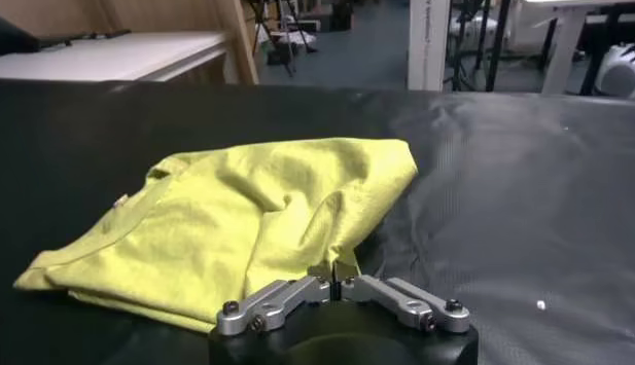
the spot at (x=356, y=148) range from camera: 29 centimeters
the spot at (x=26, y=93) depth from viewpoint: 80 centimeters
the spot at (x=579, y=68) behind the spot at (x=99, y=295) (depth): 249 centimeters
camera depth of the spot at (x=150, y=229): 29 centimeters
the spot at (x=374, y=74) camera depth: 315 centimeters
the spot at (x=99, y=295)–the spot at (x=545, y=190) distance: 40 centimeters
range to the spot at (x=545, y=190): 32 centimeters
